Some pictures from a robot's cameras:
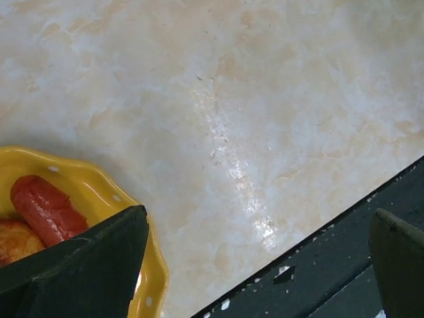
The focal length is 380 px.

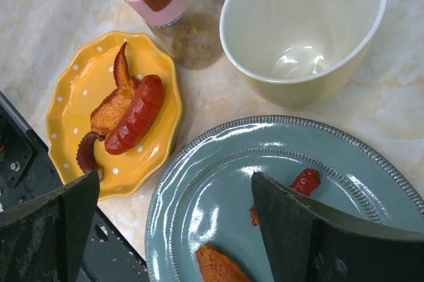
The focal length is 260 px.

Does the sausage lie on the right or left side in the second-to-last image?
Left.
